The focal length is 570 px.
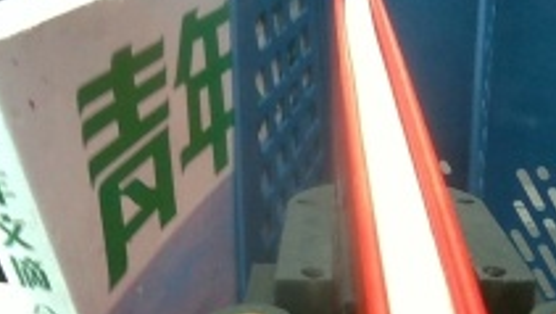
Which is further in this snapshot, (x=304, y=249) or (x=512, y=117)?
(x=512, y=117)

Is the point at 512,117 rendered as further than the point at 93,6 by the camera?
Yes

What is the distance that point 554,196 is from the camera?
0.284 m

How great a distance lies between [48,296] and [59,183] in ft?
0.090

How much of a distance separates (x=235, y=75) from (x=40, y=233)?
9.5cm

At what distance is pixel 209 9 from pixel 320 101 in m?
0.112

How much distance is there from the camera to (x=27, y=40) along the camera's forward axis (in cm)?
11.8

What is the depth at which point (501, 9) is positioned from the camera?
25.0 centimetres

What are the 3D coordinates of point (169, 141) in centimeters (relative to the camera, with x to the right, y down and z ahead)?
(-3.1, -0.4, 17.2)

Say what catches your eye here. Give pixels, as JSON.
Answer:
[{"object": "red book", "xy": [404, 204]}]

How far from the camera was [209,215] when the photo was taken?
197 mm

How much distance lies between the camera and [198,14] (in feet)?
0.596

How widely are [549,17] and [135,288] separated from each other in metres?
0.204

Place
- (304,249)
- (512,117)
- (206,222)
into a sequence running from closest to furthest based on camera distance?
(304,249), (206,222), (512,117)

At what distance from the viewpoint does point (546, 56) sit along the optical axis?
25.3cm

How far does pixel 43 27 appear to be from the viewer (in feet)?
0.401

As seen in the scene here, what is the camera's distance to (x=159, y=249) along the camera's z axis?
17.0 centimetres

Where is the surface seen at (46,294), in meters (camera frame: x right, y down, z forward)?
(-0.053, 0.032, 0.135)
